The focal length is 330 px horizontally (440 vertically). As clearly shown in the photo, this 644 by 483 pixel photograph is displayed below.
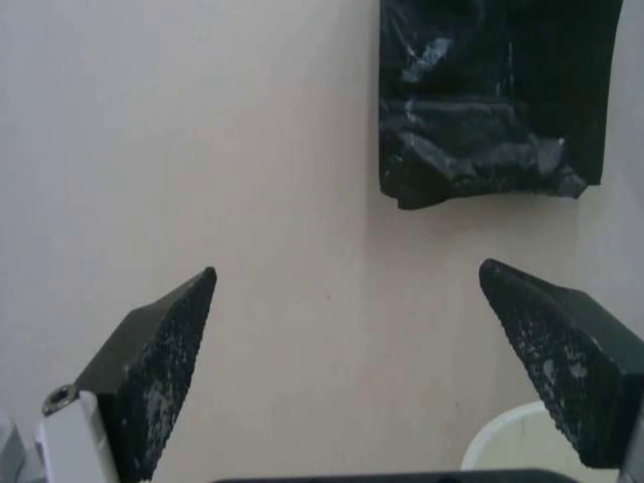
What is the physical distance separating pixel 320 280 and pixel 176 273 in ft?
0.70

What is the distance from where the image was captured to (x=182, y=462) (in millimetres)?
556

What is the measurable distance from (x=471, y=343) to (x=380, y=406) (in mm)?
162

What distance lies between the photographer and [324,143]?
0.45 m

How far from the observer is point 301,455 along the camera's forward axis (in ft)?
1.80

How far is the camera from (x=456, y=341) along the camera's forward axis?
0.50m

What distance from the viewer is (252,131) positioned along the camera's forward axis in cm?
44.4

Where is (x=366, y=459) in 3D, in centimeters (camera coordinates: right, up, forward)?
(7.6, -27.1, 54.6)

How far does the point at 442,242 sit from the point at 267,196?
0.26 meters

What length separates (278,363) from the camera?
513 millimetres

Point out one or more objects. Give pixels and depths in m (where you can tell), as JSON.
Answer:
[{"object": "trash bin", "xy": [516, 428], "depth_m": 0.324}, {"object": "trash bag", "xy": [490, 100]}]

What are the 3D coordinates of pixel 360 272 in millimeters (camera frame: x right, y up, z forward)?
(58, -31, 483)

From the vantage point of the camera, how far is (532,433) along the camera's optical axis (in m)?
0.33

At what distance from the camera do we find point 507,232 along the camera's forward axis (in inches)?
18.52

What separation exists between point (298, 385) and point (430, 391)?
0.693 ft
